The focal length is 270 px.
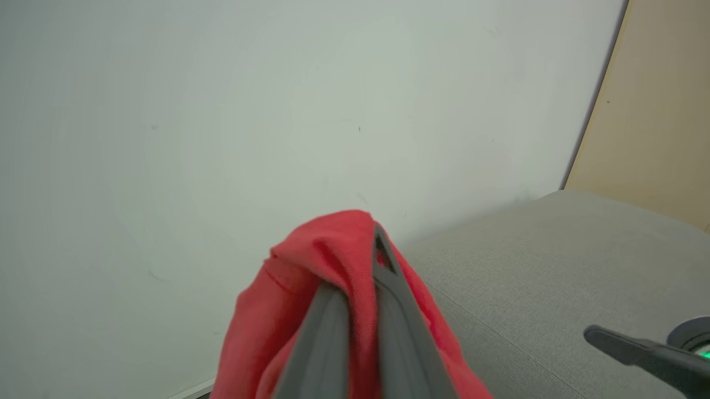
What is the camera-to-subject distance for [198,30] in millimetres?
372

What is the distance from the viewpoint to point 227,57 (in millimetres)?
405

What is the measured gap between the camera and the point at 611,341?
0.137 meters

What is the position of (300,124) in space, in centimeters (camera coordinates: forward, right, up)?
(51.2, -10.3, 16.6)

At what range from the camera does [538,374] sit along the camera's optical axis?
1.312 feet

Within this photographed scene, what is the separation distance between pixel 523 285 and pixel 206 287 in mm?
617

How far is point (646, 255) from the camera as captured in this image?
60.4cm

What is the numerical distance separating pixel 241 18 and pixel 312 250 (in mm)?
464

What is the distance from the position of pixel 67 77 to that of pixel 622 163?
5.870 ft

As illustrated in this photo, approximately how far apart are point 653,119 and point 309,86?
56.92 inches

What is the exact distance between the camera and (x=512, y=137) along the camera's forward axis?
97.7 cm

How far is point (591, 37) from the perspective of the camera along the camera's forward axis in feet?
3.381

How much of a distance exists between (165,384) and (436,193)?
83.0 centimetres

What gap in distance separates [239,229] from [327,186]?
0.203 metres

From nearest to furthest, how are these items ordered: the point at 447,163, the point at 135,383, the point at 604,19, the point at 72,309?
the point at 72,309, the point at 135,383, the point at 447,163, the point at 604,19

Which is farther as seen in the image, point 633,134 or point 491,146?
point 633,134

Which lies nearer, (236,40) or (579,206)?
(236,40)

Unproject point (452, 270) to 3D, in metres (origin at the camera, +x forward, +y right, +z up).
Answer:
(0.575, 0.208, -0.127)

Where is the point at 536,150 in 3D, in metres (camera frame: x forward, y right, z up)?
(1.139, 0.779, 0.263)

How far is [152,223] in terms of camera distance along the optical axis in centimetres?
42.5

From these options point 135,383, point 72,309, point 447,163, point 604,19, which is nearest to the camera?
point 72,309

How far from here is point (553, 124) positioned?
114.9cm
